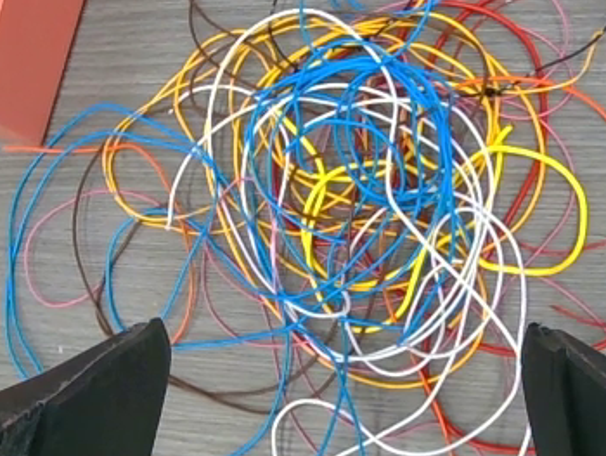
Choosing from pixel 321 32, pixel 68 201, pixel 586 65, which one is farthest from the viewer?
pixel 68 201

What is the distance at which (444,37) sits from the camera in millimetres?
349

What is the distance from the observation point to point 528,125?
0.33 meters

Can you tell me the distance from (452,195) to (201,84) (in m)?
0.17

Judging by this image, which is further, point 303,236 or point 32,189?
point 32,189

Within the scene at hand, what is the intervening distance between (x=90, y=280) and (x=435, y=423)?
20.3 centimetres

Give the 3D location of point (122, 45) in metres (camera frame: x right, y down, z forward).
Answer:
(-0.105, -0.106, 0.412)

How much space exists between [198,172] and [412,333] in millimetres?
151

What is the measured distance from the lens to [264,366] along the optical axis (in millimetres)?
343

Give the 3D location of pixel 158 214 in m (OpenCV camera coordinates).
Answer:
(-0.078, -0.007, 0.379)

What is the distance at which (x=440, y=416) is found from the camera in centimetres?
30.5

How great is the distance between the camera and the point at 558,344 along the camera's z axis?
0.13m

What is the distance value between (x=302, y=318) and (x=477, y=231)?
3.68 inches

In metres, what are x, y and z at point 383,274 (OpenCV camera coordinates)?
(0.039, 0.023, 0.322)

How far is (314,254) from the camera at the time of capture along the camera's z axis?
34.4 cm

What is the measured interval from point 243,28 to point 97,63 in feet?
0.30

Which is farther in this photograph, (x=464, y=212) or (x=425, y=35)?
(x=425, y=35)

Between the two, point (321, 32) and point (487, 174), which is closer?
point (487, 174)

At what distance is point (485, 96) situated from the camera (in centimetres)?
32.4

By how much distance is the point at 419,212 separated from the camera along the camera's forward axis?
1.000 feet

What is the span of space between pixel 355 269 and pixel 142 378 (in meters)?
0.21

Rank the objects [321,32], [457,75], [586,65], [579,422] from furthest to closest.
[321,32]
[457,75]
[586,65]
[579,422]

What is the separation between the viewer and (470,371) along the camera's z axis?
1.024 ft
